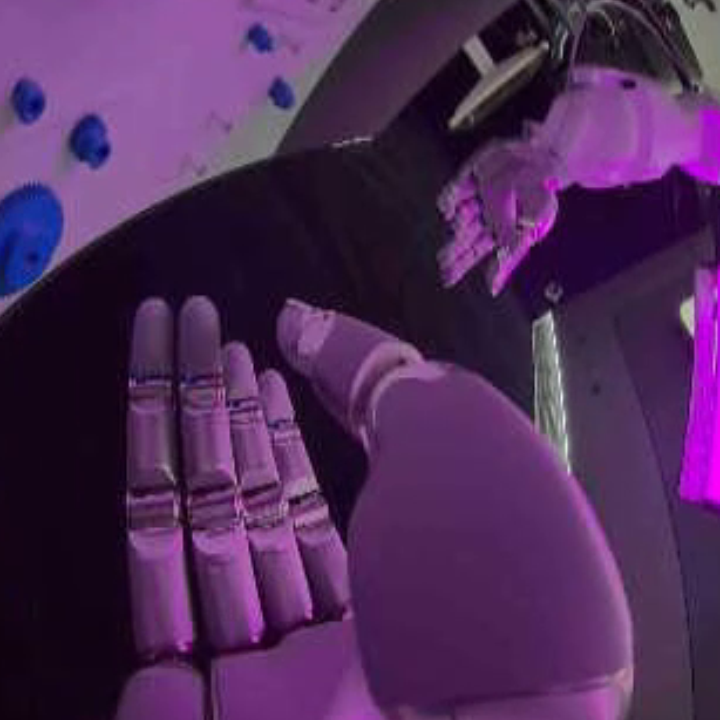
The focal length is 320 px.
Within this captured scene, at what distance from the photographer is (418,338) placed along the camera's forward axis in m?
1.11

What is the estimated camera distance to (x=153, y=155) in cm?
20.3

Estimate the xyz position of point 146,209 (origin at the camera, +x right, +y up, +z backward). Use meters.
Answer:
(-0.193, 0.118, -0.245)

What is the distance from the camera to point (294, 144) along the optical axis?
420 millimetres

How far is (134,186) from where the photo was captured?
0.684ft

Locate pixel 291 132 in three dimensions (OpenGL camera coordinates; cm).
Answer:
(-9.0, 24.5, -38.4)

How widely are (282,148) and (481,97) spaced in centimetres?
133.6

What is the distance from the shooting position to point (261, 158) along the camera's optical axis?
37.2cm

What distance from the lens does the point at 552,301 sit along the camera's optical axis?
2.53 m

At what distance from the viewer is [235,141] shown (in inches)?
11.62

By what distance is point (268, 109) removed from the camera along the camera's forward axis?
295 millimetres

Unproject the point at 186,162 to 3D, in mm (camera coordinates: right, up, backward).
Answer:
(-156, 150, -249)

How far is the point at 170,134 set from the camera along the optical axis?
20.3 centimetres
